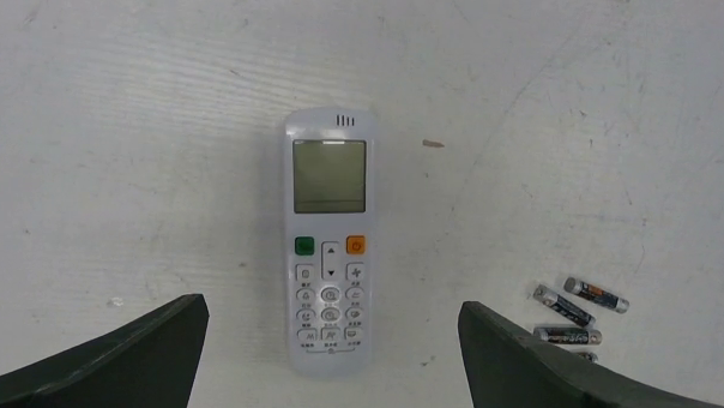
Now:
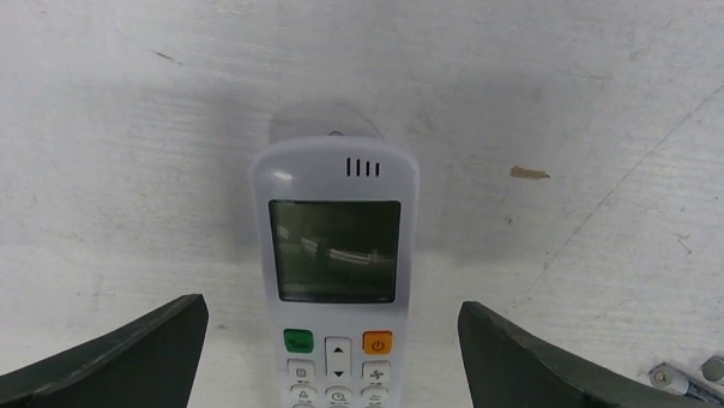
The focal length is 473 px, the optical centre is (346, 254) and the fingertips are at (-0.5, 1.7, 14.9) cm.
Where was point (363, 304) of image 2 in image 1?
[347, 213]
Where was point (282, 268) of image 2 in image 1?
[297, 188]
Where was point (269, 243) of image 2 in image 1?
[290, 171]
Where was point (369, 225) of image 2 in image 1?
[349, 157]
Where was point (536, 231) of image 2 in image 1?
[442, 182]
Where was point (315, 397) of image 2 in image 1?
[314, 299]
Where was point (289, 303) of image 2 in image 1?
[300, 214]
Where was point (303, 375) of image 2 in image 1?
[307, 276]
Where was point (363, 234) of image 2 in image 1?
[345, 163]
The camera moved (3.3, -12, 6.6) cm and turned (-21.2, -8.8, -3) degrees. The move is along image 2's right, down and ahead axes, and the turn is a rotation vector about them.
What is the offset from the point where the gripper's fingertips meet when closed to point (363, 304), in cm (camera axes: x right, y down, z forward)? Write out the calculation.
Match in image 1: (347, 213)
Lens distortion: small
Without the rotation = (347, 213) rotated by (21.2, 8.8, 3) degrees = (433, 22)
Disparity in y = 22 - 304 = -282 px
Pixels from centre = 22 - 254 = -232 px
Depth = (focal length · move down - pixels from centre · move ahead) / disparity = (473 · (-12) - (-232) · 6.6) / (-282) = (-5676 - (-1531.2)) / (-282) = -4144.8 / (-282) = 14.7 cm
Right of the camera = (x - centre x) · depth / focal length = (363 - 346) · 14.7 / 473 = 0.5 cm
Down from the camera = (y - centre y) · depth / focal length = (304 - 254) · 14.7 / 473 = 1.6 cm
From the fingertips = (right, down, depth) - fingertips = (0.5, 1.6, 14.7) - (-0.5, 1.7, 14.9) = (1.0, -0.1, -0.2) cm
Between the fingers? yes
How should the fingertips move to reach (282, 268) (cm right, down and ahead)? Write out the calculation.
Match in image 1: (297, 188)
Lens distortion: small
Without the rotation = (297, 188) rotated by (21.2, 8.8, 3) degrees = (378, -10)
Disparity in y = -10 - 268 = -278 px
Pixels from centre = -10 - 254 = -264 px
Depth = (focal length · move down - pixels from centre · move ahead) / disparity = (473 · (-12) - (-264) · 6.6) / (-278) = (-5676 - (-1742.4)) / (-278) = -3933.6 / (-278) = 14.1 cm
Right of the camera = (x - centre x) · depth / focal length = (282 - 346) · 14.1 / 473 = -1.9 cm
Down from the camera = (y - centre y) · depth / focal length = (268 - 254) · 14.1 / 473 = 0.4 cm
From the fingertips = (right, down, depth) - fingertips = (-1.9, 0.4, 14.1) - (-0.5, 1.7, 14.9) = (-1.4, -1.3, -0.8) cm
Between the fingers? maybe
